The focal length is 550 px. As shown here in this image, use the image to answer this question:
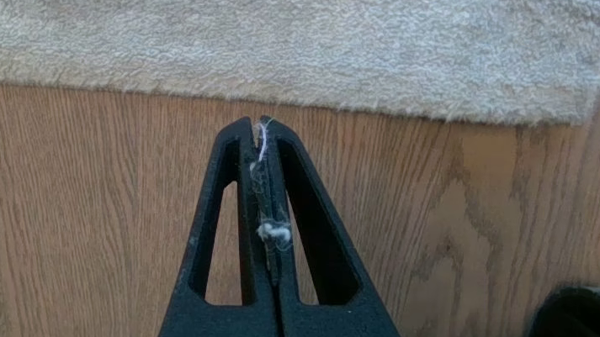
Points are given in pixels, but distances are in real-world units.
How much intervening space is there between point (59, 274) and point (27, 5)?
247 mm

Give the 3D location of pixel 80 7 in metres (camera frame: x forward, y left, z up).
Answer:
(0.382, 0.161, 0.119)

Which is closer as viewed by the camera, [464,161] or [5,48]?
[5,48]

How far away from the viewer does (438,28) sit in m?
0.413

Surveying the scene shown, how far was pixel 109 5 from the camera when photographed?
0.384m

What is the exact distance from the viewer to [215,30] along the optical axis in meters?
0.400

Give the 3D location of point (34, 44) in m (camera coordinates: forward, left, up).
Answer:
(0.388, 0.201, 0.095)

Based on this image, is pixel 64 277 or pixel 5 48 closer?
pixel 5 48

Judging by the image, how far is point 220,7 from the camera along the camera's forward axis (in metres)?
0.394

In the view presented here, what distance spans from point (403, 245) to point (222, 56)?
235 mm

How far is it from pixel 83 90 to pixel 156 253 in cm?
16.1

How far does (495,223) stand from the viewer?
1.668 feet

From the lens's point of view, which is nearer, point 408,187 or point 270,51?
point 270,51

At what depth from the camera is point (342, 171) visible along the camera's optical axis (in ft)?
1.542

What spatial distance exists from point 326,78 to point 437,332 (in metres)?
0.284

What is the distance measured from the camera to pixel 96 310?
1.655 feet

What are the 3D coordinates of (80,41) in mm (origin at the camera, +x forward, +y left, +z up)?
(391, 165, 96)

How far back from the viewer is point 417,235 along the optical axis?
505mm

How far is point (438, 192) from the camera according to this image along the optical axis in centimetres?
48.9

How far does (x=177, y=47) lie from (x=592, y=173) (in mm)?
358

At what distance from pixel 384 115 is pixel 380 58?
0.055m
